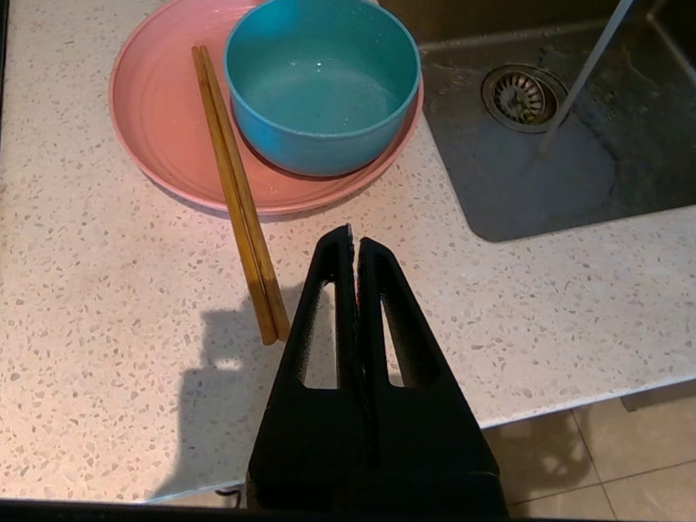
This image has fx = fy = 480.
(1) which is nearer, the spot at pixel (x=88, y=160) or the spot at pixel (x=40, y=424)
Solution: spot at pixel (x=40, y=424)
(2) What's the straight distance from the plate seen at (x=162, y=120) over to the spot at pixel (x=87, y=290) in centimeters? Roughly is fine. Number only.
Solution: 12
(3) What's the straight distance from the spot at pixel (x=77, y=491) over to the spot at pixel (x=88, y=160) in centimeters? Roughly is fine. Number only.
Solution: 20
